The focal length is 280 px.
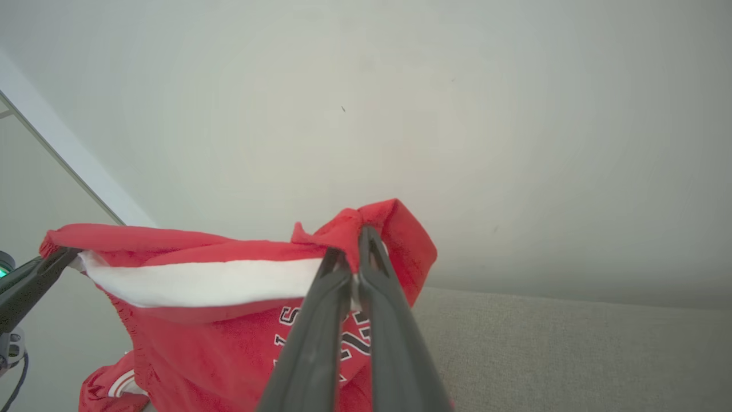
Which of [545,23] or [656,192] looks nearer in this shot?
[545,23]

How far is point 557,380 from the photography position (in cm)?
24.4

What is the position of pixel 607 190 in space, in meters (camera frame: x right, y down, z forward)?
(0.300, -0.019, 0.338)

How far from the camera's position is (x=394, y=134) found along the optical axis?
1.296 feet

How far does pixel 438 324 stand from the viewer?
307 millimetres

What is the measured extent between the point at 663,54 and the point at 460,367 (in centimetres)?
34.4

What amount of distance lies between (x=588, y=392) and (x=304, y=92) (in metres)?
0.460

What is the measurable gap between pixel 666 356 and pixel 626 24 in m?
0.301

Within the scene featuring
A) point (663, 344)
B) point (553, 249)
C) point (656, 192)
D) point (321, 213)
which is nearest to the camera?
point (663, 344)

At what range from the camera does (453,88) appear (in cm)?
32.8

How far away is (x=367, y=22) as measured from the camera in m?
0.314

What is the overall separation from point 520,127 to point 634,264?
0.278 meters

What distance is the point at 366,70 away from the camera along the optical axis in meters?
0.350

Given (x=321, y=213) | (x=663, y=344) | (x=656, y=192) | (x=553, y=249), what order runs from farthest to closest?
(x=321, y=213)
(x=553, y=249)
(x=656, y=192)
(x=663, y=344)

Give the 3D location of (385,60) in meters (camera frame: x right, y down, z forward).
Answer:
(0.025, -0.173, 0.335)

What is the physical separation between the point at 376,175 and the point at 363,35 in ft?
0.660

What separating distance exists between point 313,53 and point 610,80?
0.330 metres

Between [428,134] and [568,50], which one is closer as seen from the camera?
[568,50]

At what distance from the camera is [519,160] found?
0.356 metres

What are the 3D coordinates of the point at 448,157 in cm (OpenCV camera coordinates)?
(11.6, -6.6, 39.1)

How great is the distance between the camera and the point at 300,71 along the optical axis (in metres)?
0.384

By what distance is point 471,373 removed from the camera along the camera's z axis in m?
0.262
